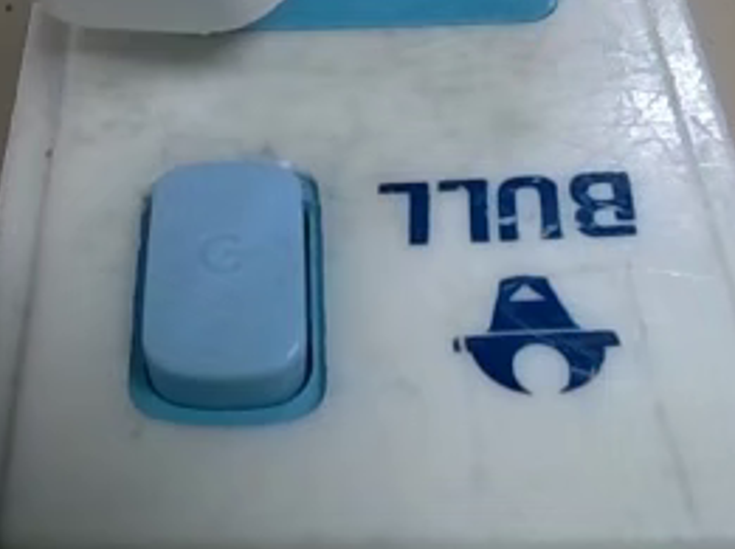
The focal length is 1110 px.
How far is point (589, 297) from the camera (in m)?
0.074
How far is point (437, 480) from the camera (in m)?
0.067
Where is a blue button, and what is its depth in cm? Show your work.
Location: (226, 285)
Edge pixels: (142, 285), (308, 285)
Apparent size = 308 - 142 = 166 px
Physical size ≈ 1.1 cm
Depth = focal length · physical size / apparent size = 1110 · 1.1 / 166 = 7.4 cm
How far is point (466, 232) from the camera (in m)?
0.078
